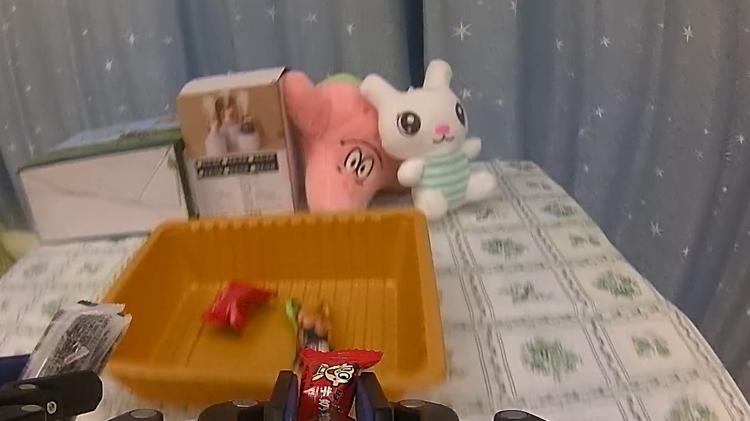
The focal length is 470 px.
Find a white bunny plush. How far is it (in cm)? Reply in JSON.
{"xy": [421, 122], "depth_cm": 50.4}
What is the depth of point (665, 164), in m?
0.647
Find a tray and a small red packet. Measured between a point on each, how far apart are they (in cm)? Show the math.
Tray: at (366, 261), depth ≈ 44.0 cm
Small red packet: at (232, 307), depth ≈ 39.4 cm
Offset in the image plane ≈ 12.5 cm
Depth offset = 44.0 - 39.4 = 4.6 cm
Straight-line distance = √(offset in the image plane² + depth offset²) = √(12.5² + 4.6²) = 13.3 cm
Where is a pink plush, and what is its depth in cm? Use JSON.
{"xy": [349, 167], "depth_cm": 55.6}
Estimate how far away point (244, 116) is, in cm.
53.3
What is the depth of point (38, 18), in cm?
85.2
